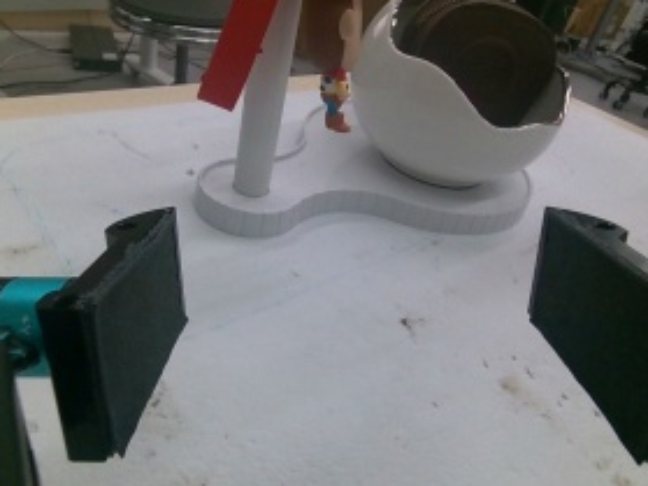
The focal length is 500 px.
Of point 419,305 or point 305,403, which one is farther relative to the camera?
point 419,305

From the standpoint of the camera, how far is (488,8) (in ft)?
0.966

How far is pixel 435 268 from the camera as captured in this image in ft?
0.913

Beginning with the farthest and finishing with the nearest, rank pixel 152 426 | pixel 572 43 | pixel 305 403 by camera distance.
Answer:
pixel 572 43
pixel 305 403
pixel 152 426

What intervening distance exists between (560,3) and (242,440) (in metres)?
4.136

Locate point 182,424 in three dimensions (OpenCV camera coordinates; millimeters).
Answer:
(-47, 60, 167)

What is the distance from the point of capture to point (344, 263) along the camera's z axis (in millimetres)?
261

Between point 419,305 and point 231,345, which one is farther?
point 419,305

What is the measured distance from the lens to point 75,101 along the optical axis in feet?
1.135

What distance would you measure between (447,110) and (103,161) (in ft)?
0.650

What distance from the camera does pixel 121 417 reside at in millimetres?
74

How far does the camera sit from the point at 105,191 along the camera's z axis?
26.6 cm

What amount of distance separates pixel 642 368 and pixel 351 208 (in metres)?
0.233

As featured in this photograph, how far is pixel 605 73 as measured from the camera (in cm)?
364.8

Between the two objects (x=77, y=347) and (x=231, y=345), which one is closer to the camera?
(x=77, y=347)

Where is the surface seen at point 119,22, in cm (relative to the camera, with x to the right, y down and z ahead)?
(-43.9, -47.4, 105.5)

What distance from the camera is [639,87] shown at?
351.4 centimetres

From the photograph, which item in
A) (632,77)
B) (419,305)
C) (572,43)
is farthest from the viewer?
(572,43)

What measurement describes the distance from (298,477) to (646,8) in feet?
14.921

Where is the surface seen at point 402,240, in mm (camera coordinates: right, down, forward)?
(46, -1, 293)

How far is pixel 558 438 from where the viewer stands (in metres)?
0.199

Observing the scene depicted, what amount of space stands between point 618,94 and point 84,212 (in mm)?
4180

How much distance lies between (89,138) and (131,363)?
27.1 centimetres
